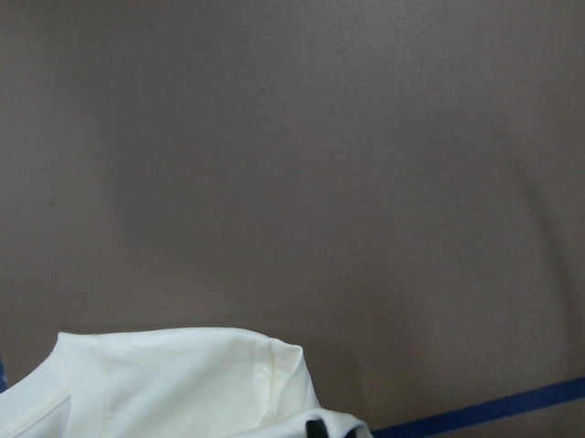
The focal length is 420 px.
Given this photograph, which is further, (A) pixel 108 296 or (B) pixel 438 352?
(A) pixel 108 296

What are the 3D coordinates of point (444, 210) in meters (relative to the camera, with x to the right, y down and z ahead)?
(0.079, -0.004, 0.220)

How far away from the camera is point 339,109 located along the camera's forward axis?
9.09 inches

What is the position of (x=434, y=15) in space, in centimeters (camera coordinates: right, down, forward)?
(7.4, -10.6, 22.2)

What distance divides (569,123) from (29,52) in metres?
0.317

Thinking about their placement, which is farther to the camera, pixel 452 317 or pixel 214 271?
pixel 214 271

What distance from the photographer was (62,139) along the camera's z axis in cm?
26.4

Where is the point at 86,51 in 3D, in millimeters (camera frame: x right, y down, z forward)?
(-128, -103, 261)

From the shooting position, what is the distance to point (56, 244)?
26.4 cm

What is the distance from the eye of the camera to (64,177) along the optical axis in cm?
26.3

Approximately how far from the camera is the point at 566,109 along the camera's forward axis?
0.209 meters

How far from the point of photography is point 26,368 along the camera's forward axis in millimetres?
267

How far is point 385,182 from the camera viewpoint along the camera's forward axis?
0.741 feet

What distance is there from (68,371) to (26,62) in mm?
197

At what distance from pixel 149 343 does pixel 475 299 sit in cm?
18.4

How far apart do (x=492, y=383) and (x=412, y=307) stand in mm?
54

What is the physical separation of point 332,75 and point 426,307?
0.134m

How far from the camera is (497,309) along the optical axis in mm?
215

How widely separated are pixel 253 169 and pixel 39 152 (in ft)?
0.464

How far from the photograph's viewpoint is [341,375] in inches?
9.00
